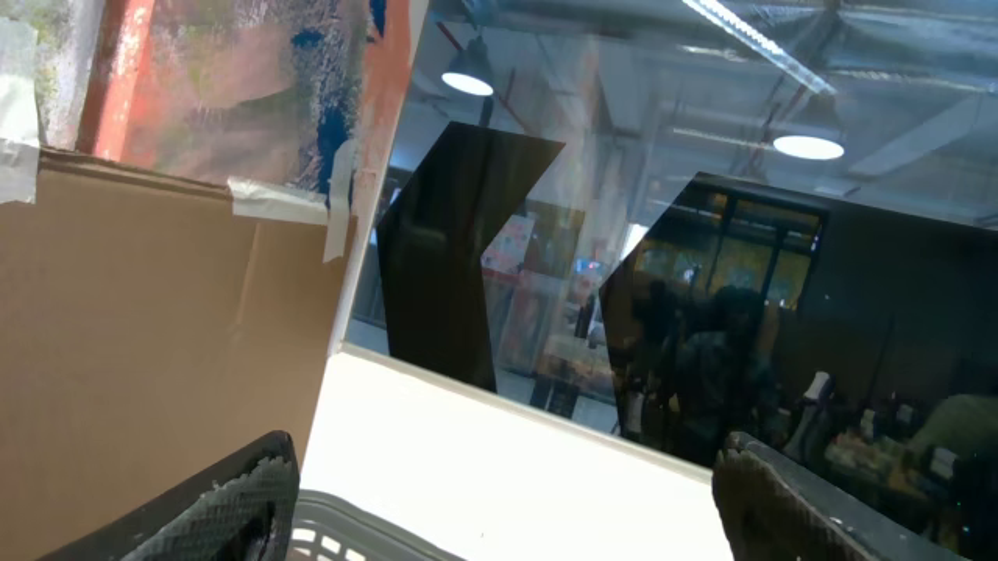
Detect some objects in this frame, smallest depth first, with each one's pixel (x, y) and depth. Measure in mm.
brown cardboard box: [150, 331], 549 mm
glass panel: [677, 228], 767 mm

